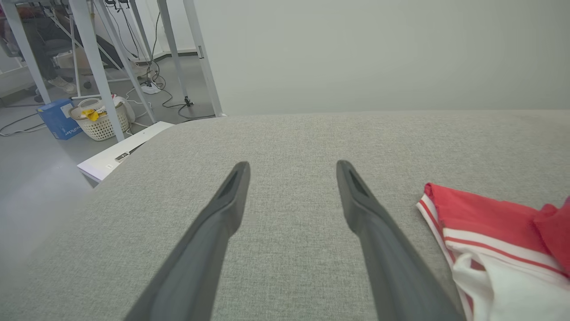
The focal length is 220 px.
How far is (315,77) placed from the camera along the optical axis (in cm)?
57.7

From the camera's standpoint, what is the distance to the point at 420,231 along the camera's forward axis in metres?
0.185

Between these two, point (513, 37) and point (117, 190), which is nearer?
point (117, 190)

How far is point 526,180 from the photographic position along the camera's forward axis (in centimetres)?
21.6

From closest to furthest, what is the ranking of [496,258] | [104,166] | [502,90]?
[496,258], [502,90], [104,166]

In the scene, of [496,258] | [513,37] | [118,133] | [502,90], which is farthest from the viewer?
[118,133]

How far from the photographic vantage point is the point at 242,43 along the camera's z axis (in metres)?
0.553

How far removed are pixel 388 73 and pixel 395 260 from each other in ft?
1.910

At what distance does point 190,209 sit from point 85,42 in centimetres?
88.9

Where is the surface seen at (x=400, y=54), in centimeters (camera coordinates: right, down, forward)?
(28.0, -23.8, 51.3)

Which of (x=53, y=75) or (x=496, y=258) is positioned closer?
(x=496, y=258)

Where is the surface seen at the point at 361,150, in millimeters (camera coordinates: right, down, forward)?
(102, -4, 283)

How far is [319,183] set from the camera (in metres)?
0.240

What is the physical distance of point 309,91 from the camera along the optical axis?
0.602 m

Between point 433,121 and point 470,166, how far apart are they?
12.0cm

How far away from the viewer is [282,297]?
6.17 inches

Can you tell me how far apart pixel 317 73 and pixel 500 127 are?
1.286ft

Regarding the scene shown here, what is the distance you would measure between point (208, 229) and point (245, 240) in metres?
0.133

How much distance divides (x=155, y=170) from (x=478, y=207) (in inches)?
14.27

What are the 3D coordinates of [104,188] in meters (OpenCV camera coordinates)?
(-0.240, 0.048, 0.284)

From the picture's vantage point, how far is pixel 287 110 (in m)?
0.647

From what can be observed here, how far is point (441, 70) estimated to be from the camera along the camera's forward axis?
0.519m

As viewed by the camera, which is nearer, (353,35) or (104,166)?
(353,35)
